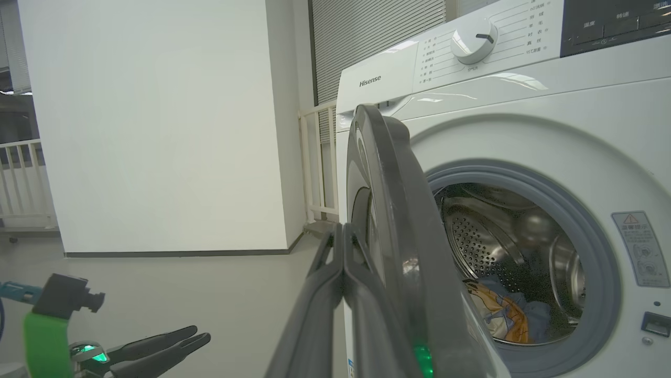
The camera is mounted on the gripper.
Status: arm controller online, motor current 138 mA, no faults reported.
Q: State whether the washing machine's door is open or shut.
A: The washing machine's door is open.
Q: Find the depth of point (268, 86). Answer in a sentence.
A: The depth is 4.7 feet.
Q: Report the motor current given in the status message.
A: 138 mA
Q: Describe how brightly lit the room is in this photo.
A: The room is evenly and fairly brightly lit.
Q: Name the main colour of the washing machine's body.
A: White
